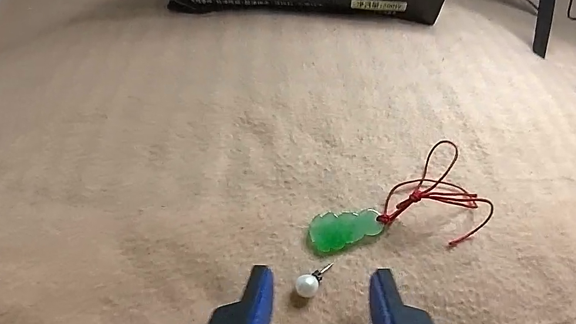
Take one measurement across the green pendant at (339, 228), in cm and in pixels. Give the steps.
Actual span ≈ 3.1 cm
Edges: (310, 239), (378, 216)
Apparent span = √((378 − 310)² + (239 − 216)²) = 72 px
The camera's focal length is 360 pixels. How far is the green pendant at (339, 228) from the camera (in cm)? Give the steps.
Distance from the camera = focal length × actual span / apparent span = 360 × 3.1 / 72 = 15.5 cm
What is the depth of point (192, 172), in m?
0.162
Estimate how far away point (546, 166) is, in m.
0.186
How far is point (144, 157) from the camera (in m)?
0.164
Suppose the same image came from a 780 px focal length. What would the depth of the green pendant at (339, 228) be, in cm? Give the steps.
Distance from the camera = focal length × actual span / apparent span = 780 × 3.1 / 72 = 33.6 cm
